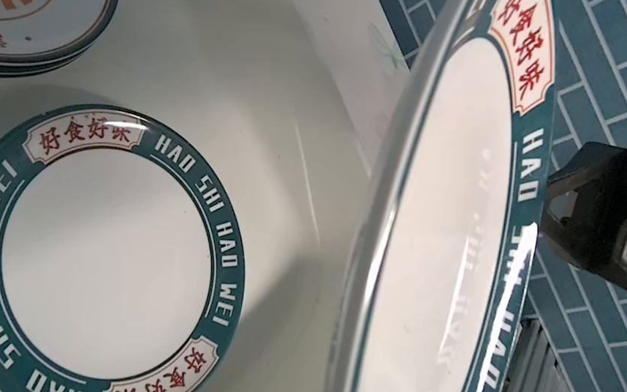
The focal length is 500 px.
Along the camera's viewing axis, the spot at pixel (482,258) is 18.6 centimetres out.
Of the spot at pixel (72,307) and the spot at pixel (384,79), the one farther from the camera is the spot at pixel (384,79).
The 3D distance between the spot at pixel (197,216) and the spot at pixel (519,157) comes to 24.2 centimetres.
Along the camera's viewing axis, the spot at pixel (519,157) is 18.5 centimetres out.
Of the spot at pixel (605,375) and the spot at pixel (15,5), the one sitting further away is the spot at pixel (605,375).
